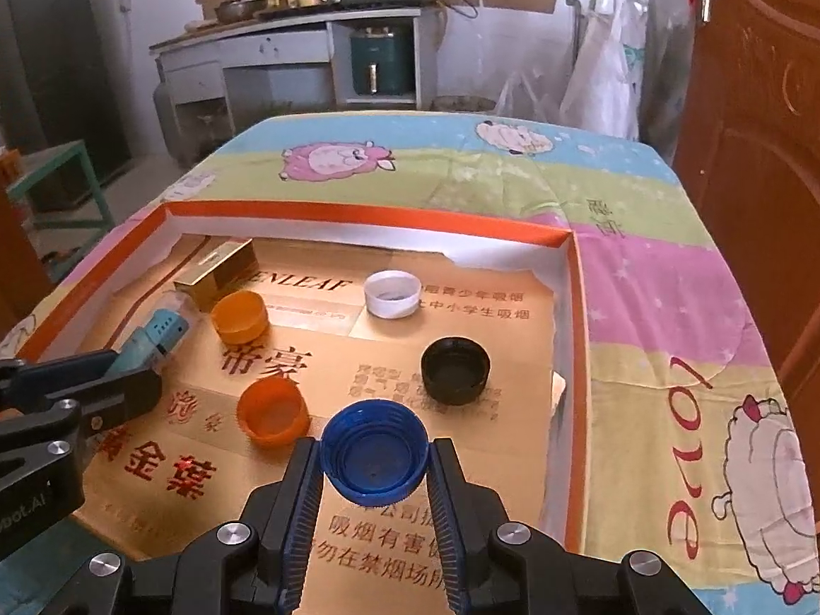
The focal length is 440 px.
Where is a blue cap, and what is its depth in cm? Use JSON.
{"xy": [376, 452], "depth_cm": 12.5}
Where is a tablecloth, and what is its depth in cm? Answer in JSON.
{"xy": [669, 292], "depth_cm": 24.4}
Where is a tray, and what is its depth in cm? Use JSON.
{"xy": [574, 357], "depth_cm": 18.3}
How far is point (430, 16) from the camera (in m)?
1.320
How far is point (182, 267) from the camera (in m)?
0.291
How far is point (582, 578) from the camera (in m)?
0.065
